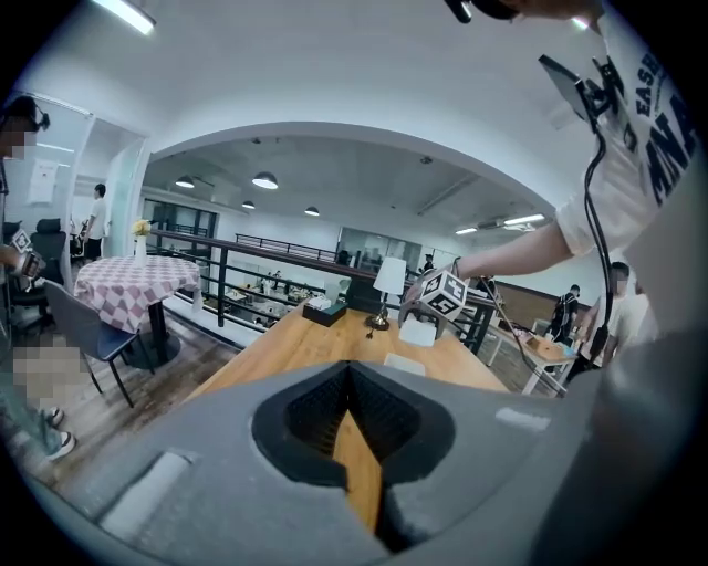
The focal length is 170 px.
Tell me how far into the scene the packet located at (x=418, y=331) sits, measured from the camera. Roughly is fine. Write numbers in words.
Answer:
Forty-two centimetres.
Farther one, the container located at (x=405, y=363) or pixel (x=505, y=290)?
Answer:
Pixel (x=505, y=290).
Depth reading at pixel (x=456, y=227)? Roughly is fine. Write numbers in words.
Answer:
Five hundred thirty-three centimetres.
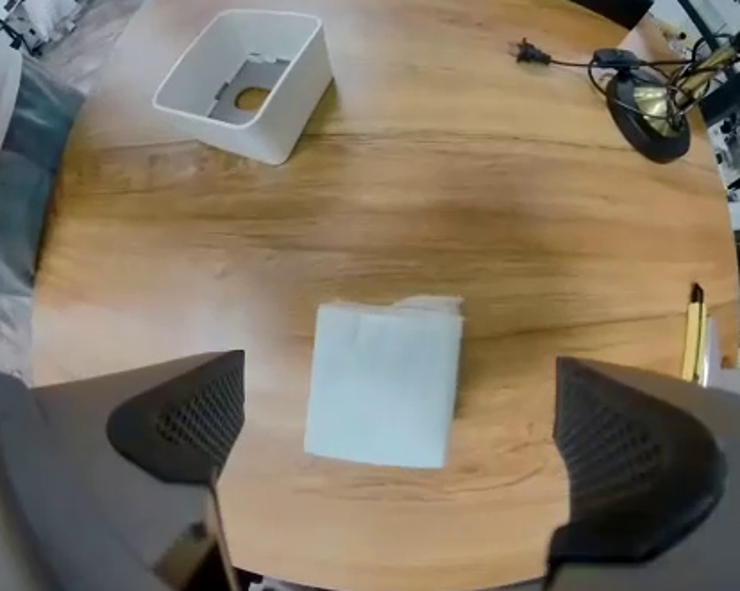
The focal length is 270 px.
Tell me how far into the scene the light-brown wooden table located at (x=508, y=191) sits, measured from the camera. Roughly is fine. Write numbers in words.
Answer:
Twenty-one centimetres.
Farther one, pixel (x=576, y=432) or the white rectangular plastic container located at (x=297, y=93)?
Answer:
The white rectangular plastic container located at (x=297, y=93).
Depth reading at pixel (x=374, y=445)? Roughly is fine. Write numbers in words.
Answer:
Seventeen centimetres.
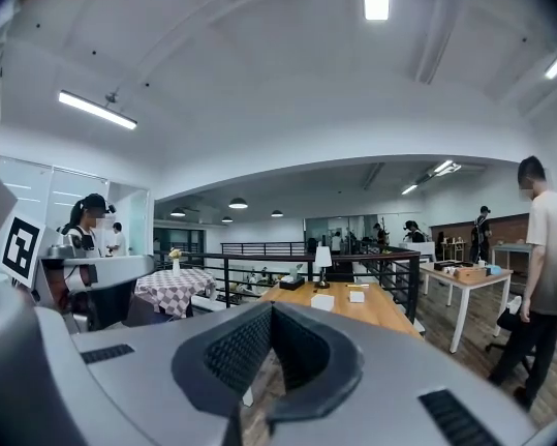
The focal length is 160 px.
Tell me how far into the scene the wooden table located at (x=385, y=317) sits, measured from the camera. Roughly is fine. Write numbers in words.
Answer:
Seventy-two centimetres.
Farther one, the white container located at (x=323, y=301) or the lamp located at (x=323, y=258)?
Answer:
The lamp.
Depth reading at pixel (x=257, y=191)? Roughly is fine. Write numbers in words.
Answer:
Six hundred fifty centimetres.
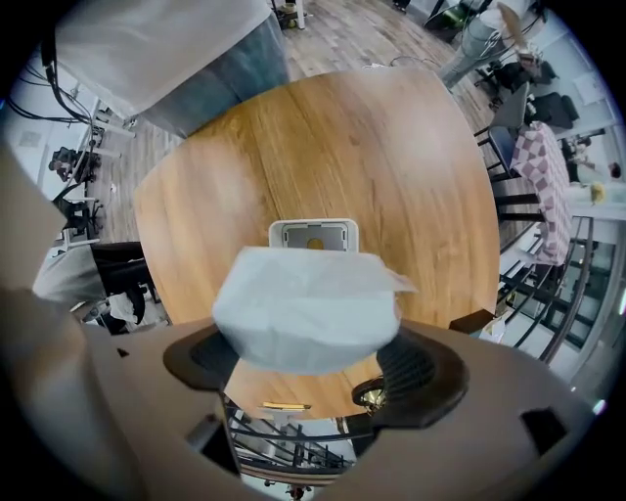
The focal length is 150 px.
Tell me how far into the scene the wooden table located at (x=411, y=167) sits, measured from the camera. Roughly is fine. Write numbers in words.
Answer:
Twenty-four centimetres.
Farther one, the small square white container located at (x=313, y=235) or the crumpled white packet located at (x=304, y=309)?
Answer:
The small square white container.
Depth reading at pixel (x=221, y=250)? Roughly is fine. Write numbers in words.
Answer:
Twenty-nine centimetres.
